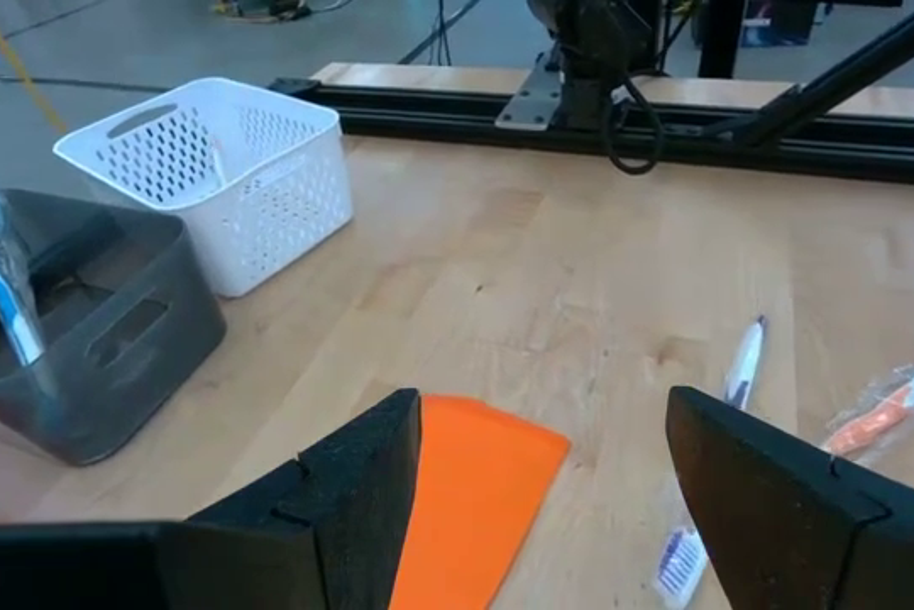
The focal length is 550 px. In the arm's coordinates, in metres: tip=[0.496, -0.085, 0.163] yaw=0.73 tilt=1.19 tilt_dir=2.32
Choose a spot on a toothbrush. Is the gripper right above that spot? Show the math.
Toothbrush: pixel (682, 561)
Where the gripper would land: below the image
Gap right in the image ≈ 0.065 m
Gap up in the image ≈ 0.035 m
Image right, in the arm's axes = (cos(yaw), sin(yaw)) = (cos(0.73), sin(0.73)) = (0.745, 0.667)
Image up, in the arm's axes = (-sin(yaw), cos(yaw)) = (-0.667, 0.745)
Move = gap right × image right + gap up × image up = 0.065 × (0.745, 0.667) + 0.035 × (-0.667, 0.745) = (0.025, 0.069) m
New position = tip + move = (0.496, -0.085) + (0.025, 0.069) = (0.521, -0.016) m
Distance to move = √(0.025² + 0.069²) = 0.073 m
Lined up (within 0.02 m)? 0.073 ≥ 0.02, so no
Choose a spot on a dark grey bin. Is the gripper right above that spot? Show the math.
Dark grey bin: pixel (134, 327)
Where the gripper would land: below the image
Gap right in the image ≈ -0.210 m
Gap up in the image ≈ 0.146 m
Image right, in the arm's axes = (cos(yaw), sin(yaw)) = (cos(0.73), sin(0.73)) = (0.745, 0.667)
Image up, in the arm's axes = (-sin(yaw), cos(yaw)) = (-0.667, 0.745)
Move = gap right × image right + gap up × image up = -0.210 × (0.745, 0.667) + 0.146 × (-0.667, 0.745) = (-0.254, -0.031) m
New position = tip + move = (0.496, -0.085) + (-0.254, -0.031) = (0.242, -0.116) m
Distance to move = √((-0.254)² + (-0.031)²) = 0.256 m
Lined up (within 0.02 m)? 0.256 ≥ 0.02, so no
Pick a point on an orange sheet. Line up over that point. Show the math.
Orange sheet: pixel (491, 456)
Where the gripper would land: below the image
Gap right in the image ≈ -0.019 m
Gap up in the image ≈ 0.093 m
Image right, in the arm's axes = (cos(yaw), sin(yaw)) = (cos(0.73), sin(0.73)) = (0.745, 0.667)
Image up, in the arm's axes = (-sin(yaw), cos(yaw)) = (-0.667, 0.745)
Move = gap right × image right + gap up × image up = -0.019 × (0.745, 0.667) + 0.093 × (-0.667, 0.745) = (-0.076, 0.057) m
New position = tip + move = (0.496, -0.085) + (-0.076, 0.057) = (0.420, -0.028) m
Distance to move = √((-0.076)² + 0.057²) = 0.095 m
Lined up before the move (within 0.02 m)? 0.095 ≥ 0.02, so no
